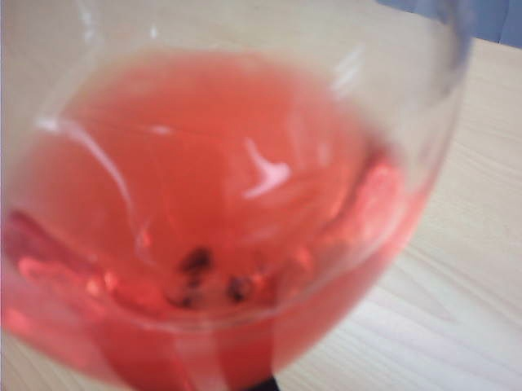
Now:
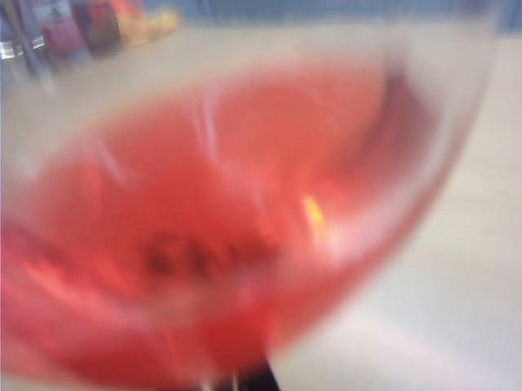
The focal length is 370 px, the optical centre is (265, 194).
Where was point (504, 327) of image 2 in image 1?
out of view
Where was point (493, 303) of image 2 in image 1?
out of view
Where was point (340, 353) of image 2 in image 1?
out of view
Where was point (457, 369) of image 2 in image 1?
out of view
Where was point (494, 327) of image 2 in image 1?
out of view
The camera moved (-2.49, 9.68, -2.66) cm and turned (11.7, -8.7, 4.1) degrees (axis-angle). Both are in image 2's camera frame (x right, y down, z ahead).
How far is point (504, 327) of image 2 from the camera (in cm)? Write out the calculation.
Match in image 1: out of view, so can't triangulate
Depth ≈ 16.0 cm
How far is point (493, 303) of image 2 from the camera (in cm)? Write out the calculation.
Match in image 1: out of view, so can't triangulate
Depth ≈ 17.0 cm
